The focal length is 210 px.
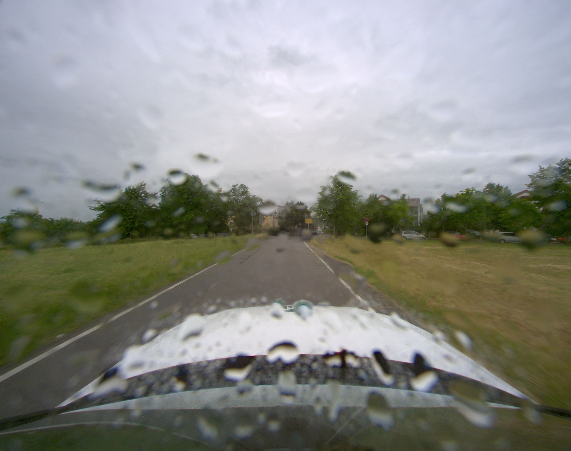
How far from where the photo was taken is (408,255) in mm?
10529

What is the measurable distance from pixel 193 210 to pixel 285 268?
3377 centimetres

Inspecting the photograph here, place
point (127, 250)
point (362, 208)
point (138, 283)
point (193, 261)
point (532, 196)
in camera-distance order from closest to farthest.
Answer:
point (138, 283), point (193, 261), point (127, 250), point (532, 196), point (362, 208)

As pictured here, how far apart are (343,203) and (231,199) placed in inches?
738

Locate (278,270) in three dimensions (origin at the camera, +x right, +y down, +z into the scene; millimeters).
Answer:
(-391, 1556, 7320)

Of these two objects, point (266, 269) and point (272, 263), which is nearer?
point (266, 269)

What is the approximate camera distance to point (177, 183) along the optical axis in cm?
3188

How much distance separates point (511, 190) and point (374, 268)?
160 ft

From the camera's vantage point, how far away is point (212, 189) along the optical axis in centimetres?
4300

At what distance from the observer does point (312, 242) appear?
19.3 metres

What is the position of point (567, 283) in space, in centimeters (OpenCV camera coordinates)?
(699, 148, 537)

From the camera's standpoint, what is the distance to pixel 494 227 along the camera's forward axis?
39216 millimetres

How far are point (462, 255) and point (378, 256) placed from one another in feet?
15.8

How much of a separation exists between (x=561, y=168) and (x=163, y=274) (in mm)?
42807

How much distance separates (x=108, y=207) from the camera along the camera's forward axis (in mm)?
28191

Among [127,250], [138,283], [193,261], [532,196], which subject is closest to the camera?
[138,283]

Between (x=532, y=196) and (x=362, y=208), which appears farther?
(x=362, y=208)

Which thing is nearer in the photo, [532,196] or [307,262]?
[307,262]

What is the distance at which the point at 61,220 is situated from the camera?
986 inches

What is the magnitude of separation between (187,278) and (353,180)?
91.3ft

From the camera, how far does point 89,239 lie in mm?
28701

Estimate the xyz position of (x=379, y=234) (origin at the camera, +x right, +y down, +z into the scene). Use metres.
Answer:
(19.36, 2.14, 45.89)

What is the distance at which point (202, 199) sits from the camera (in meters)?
33.2
